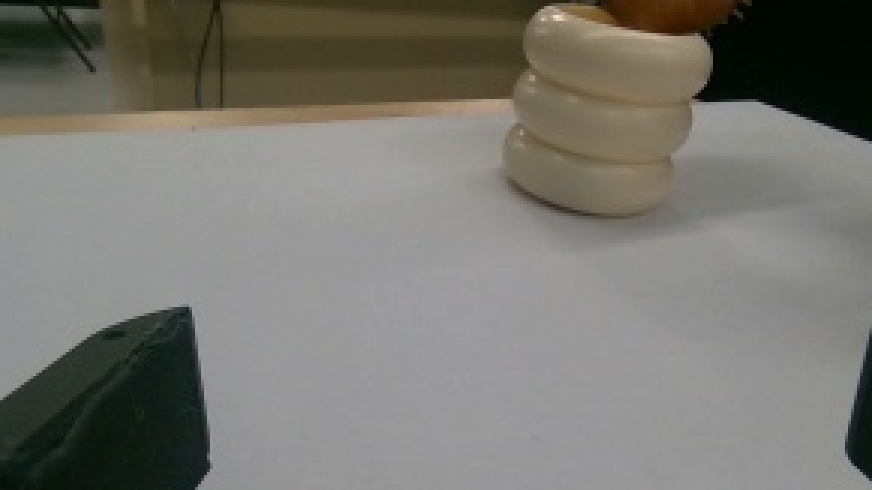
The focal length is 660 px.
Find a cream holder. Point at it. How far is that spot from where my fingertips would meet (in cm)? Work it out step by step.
Where the fingertips would meet: pixel (515, 330), depth ≈ 11.2 cm
Cream holder: pixel (614, 79), depth ≈ 33.0 cm
Ahead = object depth − fingertip depth = 33.0 − 11.2 = 21.8 cm
Right of the fingertips ≈ 7.0 cm
Down from the fingertips ≈ -12.4 cm
Distance = √(ahead² + right² + down²) = √(21.8² + 7.0² + (-12.4)²) = 26.0 cm
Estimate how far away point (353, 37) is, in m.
1.577
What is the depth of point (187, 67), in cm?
144.2
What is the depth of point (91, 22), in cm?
313.8
